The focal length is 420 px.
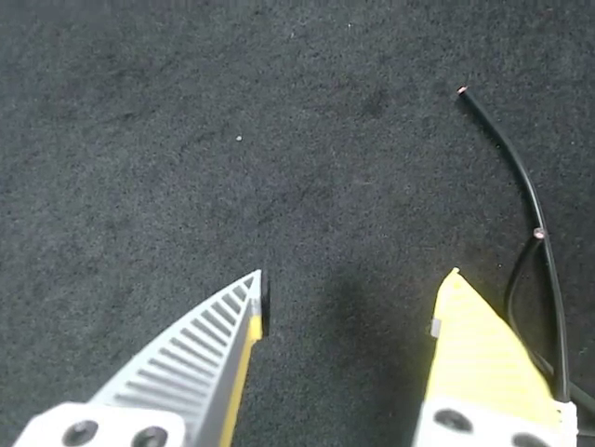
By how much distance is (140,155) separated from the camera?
6.80 inches

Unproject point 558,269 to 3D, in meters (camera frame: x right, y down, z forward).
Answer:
(0.107, 0.020, 0.168)

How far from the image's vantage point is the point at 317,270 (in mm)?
169

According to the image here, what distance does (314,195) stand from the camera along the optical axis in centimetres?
17.0

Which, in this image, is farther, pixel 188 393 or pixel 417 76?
pixel 417 76

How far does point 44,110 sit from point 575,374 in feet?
0.78

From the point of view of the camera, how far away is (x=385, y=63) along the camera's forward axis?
17.2 cm

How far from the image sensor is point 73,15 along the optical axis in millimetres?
175

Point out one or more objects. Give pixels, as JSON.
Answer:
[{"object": "thin black cable", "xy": [536, 206]}]

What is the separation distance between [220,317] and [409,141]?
0.11 m

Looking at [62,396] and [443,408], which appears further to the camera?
[62,396]

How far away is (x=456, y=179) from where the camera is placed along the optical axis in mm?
170

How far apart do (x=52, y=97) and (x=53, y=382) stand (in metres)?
0.12

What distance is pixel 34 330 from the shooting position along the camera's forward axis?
0.17m

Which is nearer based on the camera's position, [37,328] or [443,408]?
[443,408]

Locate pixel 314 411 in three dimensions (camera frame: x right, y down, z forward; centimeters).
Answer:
(1.1, 7.6, 16.7)

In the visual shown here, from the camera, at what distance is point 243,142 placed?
0.564ft
